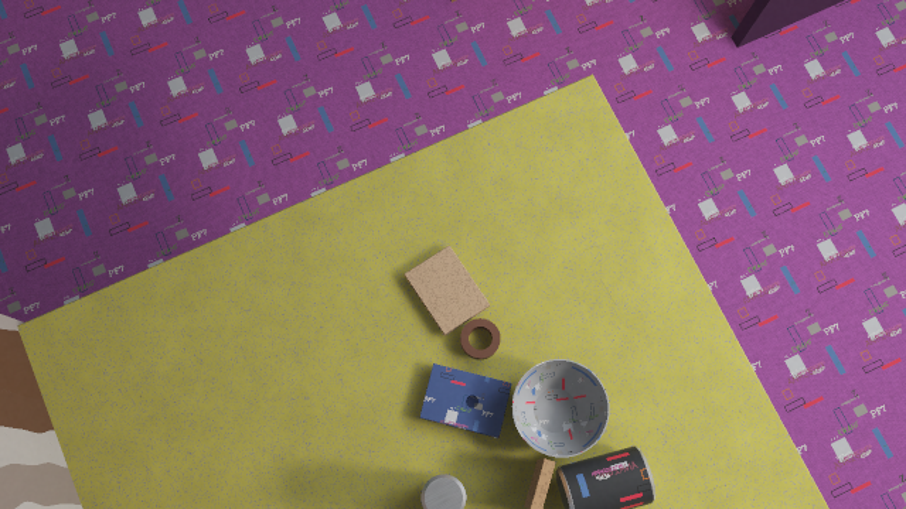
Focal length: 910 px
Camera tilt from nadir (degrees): 14
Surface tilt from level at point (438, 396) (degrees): 0
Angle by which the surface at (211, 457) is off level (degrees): 0
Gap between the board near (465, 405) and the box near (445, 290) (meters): 0.04
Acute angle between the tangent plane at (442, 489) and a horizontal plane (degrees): 0
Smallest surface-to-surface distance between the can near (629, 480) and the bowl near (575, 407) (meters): 0.01
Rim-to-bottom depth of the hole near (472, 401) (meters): 0.01
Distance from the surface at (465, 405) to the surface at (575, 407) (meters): 0.15
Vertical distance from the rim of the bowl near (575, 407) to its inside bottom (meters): 0.05
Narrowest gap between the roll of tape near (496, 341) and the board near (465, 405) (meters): 0.02
